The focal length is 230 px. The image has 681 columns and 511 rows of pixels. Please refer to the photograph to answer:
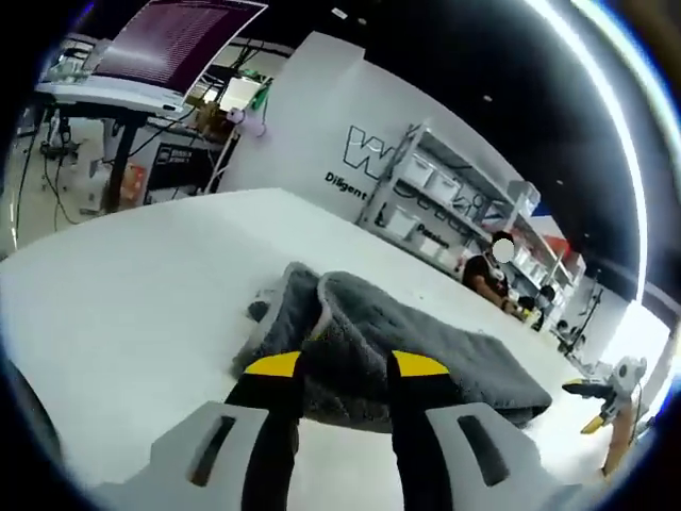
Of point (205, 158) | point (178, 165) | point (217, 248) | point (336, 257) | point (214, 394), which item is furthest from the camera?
point (205, 158)

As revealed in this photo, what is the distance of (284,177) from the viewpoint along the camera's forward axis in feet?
7.995

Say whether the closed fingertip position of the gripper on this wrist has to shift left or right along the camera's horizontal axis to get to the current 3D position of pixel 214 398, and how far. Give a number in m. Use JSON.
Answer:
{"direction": "left", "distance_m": 0.067}

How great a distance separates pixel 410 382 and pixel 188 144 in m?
2.263

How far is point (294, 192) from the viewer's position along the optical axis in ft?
8.267

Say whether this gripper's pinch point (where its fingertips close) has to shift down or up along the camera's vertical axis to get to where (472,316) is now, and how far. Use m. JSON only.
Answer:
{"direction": "down", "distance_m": 0.129}

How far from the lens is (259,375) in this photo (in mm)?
77

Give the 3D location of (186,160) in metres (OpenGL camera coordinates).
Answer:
(-1.475, 0.885, -1.591)

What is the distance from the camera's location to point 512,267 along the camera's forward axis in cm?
296.0

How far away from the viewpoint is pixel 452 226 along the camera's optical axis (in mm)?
2810

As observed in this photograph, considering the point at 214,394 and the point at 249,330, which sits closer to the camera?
the point at 214,394

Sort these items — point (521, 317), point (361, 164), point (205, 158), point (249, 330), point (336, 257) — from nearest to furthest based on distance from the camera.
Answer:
point (249, 330)
point (336, 257)
point (521, 317)
point (205, 158)
point (361, 164)

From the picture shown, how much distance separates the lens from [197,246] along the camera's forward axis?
0.208 m

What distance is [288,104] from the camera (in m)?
2.108

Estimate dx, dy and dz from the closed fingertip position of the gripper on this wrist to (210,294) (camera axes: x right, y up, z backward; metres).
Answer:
(-0.108, 0.018, -0.035)

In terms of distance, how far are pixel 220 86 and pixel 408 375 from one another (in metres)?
3.930

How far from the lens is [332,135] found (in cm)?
235.4

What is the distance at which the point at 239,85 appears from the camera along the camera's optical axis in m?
2.380

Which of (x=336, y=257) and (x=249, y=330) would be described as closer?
(x=249, y=330)

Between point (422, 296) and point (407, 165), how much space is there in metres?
1.785

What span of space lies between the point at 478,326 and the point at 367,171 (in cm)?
235.4

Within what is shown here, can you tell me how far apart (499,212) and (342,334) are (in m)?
3.507

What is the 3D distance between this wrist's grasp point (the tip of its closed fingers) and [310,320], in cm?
5.1

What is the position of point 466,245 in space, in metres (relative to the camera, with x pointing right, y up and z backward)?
(1.731, 0.138, -2.879)

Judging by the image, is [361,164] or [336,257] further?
[361,164]

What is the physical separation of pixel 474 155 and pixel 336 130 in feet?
6.149

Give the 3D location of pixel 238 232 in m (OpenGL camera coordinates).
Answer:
(-0.153, 0.032, -0.300)
